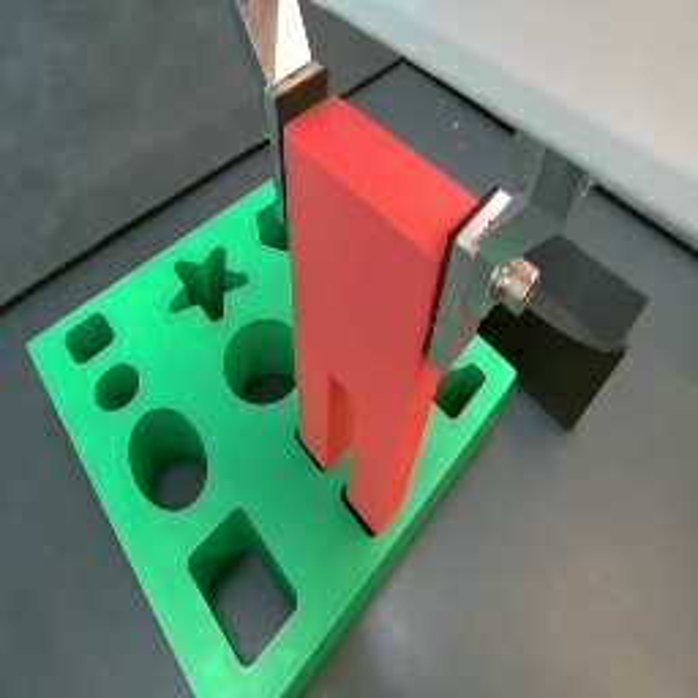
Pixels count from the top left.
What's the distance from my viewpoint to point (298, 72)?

It's about 136 mm away.

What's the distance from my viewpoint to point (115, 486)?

It's about 233 mm away.

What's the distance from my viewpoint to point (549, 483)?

It's about 297 mm away.

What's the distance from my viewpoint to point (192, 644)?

It's about 199 mm away.

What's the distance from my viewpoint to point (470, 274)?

It's about 107 mm away.

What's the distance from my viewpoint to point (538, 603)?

It's about 260 mm away.

